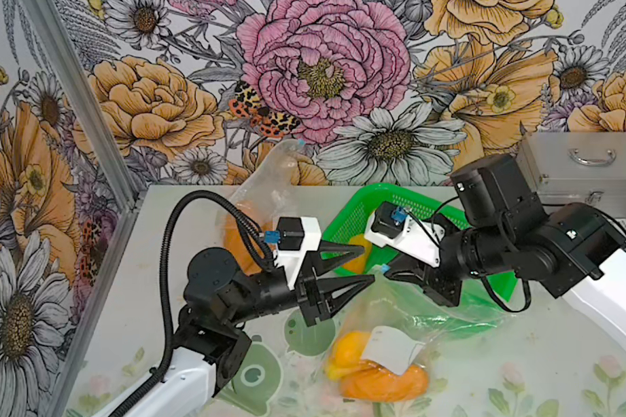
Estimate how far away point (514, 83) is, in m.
1.053
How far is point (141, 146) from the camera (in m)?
1.172
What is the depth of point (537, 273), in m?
0.486
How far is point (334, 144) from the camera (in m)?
1.171
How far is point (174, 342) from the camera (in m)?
0.604
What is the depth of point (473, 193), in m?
0.537
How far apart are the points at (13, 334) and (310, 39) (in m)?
0.735
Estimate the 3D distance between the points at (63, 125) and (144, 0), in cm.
29.6
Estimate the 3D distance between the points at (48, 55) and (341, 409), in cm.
83.8
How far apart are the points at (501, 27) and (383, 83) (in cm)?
24.7
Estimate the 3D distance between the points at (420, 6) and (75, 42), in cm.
65.4
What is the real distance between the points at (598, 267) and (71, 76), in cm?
99.6
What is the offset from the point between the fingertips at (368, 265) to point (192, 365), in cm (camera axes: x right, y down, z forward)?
-19.8, 10.6, -10.8
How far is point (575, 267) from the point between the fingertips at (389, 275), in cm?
27.7
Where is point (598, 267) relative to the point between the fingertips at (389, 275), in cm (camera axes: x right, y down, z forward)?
17.3, -2.2, -23.0
